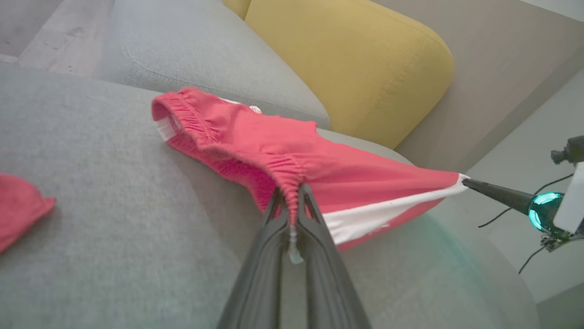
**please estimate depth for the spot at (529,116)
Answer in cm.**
75.9 centimetres

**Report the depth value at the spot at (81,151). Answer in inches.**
6.1 inches

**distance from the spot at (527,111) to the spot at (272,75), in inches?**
33.7 inches

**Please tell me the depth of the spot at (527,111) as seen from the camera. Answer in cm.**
71.3 centimetres

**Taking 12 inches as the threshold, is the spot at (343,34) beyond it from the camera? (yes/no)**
Yes

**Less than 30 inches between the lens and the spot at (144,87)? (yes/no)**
Yes

